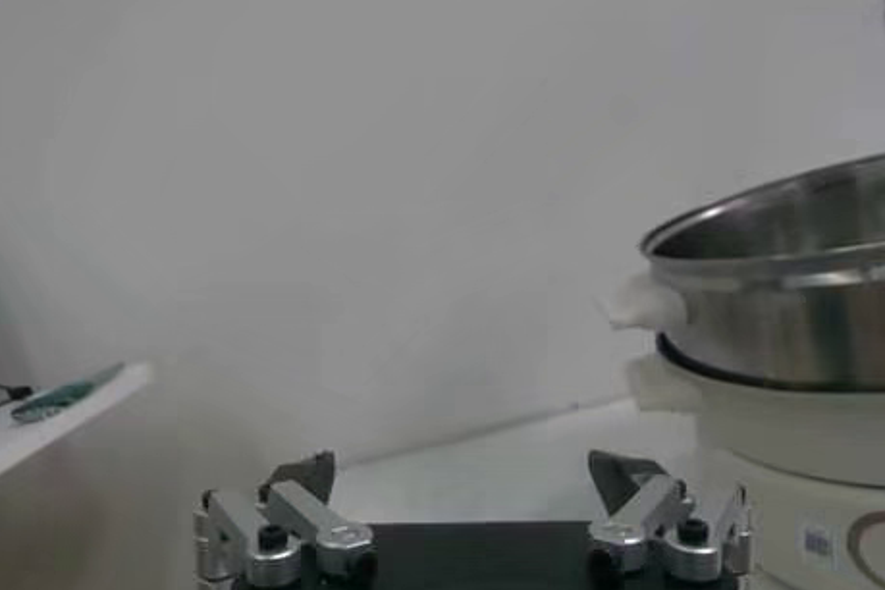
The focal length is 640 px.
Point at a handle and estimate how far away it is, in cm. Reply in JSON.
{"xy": [644, 307], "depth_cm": 39.1}
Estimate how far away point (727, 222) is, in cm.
51.2
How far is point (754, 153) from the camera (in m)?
0.677
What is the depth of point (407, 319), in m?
0.751
